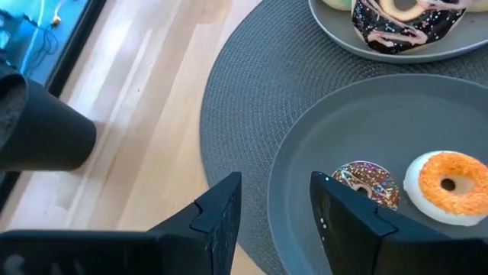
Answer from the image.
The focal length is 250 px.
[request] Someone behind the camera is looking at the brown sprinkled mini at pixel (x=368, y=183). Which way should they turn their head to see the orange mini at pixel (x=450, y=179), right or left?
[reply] right
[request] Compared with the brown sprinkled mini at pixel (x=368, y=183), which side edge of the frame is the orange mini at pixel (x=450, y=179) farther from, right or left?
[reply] left
